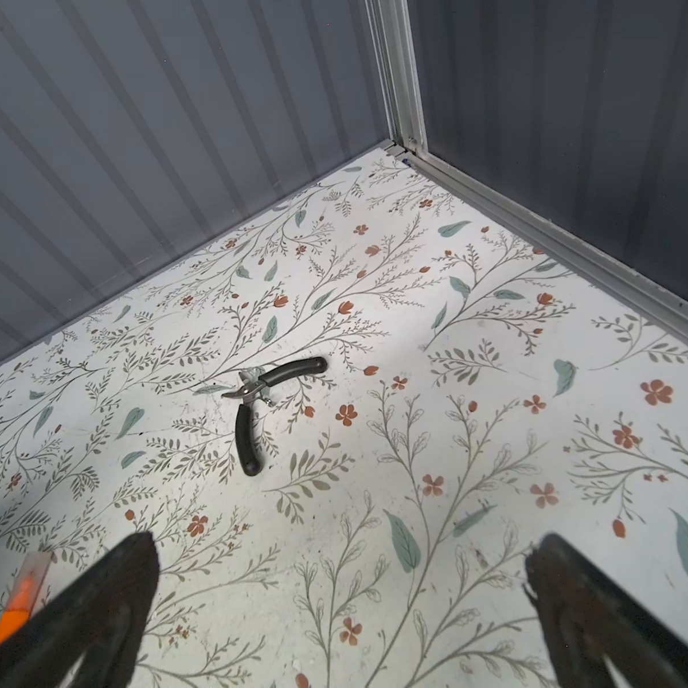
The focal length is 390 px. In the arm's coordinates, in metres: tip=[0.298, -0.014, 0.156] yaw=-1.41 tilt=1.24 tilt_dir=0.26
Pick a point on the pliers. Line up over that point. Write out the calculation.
Pliers: pixel (246, 434)
Where the gripper would land: (425, 642)
Offset right in the image ≈ -0.116 m
Offset up in the image ≈ 0.124 m
Image right, in the arm's axes = (cos(yaw), sin(yaw)) = (cos(-1.41), sin(-1.41)) = (0.160, -0.987)
Image up, in the arm's axes = (-sin(yaw), cos(yaw)) = (0.987, 0.160)
Move = offset right * image right + offset up * image up = -0.116 * (0.160, -0.987) + 0.124 * (0.987, 0.160) = (0.104, 0.134) m
Target = tip + move = (0.298, -0.014) + (0.104, 0.134) = (0.402, 0.120) m
Distance to move = sqrt(0.104^2 + 0.134^2) = 0.170 m
Lined up already (within 0.02 m)? 0.170 >= 0.02, so no
